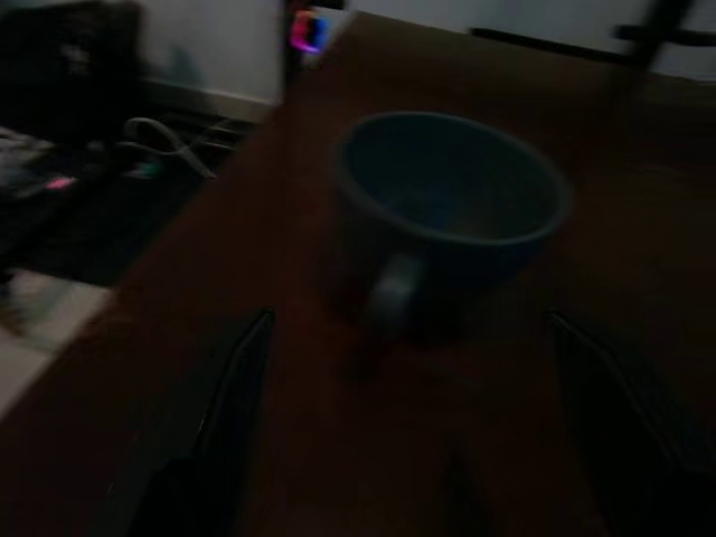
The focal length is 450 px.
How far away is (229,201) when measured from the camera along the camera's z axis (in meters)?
0.251

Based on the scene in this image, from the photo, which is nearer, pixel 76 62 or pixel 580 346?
pixel 580 346

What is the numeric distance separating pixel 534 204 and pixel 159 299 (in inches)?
6.60

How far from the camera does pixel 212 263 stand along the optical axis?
0.705 feet

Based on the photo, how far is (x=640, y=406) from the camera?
0.235 ft

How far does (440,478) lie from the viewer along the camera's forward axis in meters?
0.152

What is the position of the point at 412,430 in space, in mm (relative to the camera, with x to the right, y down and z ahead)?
(21, 60, 164)

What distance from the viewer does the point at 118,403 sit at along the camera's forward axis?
159mm

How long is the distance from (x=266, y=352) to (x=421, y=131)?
0.156 metres

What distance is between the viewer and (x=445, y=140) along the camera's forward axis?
22.3 cm

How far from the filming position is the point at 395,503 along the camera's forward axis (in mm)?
145

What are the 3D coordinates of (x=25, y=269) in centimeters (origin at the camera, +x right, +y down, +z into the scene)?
(-74.0, 1.2, 102.7)

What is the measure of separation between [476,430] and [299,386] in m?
0.067

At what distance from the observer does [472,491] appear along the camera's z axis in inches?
5.90

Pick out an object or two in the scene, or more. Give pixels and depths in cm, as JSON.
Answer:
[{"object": "cup", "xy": [449, 213], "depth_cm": 22.6}]

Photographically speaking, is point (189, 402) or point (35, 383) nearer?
point (189, 402)
